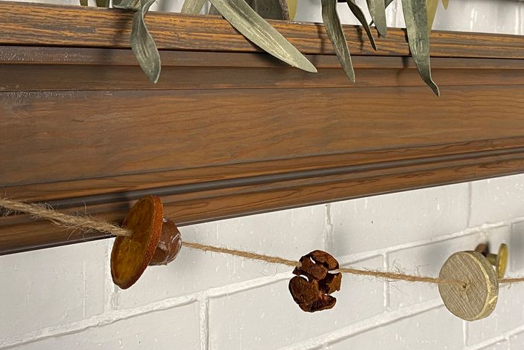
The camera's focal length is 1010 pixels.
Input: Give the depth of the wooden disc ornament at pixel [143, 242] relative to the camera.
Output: About 0.628 m.
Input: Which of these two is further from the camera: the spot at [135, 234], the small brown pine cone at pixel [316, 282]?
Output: The small brown pine cone at pixel [316, 282].
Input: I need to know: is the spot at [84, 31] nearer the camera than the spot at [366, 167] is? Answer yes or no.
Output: Yes.
